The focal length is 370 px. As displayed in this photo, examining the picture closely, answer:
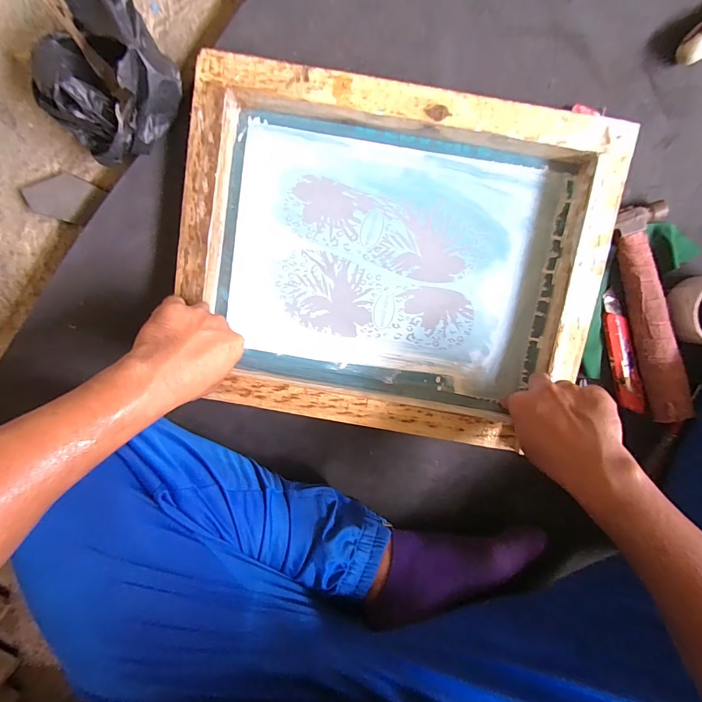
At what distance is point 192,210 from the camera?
418 mm

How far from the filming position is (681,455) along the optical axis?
441mm

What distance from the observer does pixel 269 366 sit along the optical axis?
0.477 metres

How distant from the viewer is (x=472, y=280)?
45.2cm

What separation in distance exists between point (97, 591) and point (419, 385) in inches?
15.46

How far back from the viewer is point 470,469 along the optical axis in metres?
0.496

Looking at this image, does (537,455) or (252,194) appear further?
(252,194)

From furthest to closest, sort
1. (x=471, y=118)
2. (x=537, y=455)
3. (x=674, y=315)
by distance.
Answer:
(x=674, y=315), (x=471, y=118), (x=537, y=455)

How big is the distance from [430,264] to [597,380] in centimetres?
25.8

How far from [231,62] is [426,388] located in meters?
0.425

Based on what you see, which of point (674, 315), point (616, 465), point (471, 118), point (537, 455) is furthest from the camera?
point (674, 315)

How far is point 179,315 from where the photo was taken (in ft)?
1.197

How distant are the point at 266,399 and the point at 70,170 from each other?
38.7 cm

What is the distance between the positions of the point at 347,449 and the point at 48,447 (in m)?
0.325

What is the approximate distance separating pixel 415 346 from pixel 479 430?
0.125m

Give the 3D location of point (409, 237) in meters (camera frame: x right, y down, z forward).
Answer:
(0.071, -0.137, 0.450)

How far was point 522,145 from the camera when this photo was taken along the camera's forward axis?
0.412 m

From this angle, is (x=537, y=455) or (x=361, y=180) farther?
(x=361, y=180)

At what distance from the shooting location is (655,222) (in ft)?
1.444

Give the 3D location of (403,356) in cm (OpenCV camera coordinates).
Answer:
(6.7, 0.7, 46.9)

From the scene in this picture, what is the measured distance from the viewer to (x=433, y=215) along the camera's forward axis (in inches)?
17.41

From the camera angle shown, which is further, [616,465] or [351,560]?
[351,560]

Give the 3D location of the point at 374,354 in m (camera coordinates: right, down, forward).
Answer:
(0.030, 0.005, 0.471)
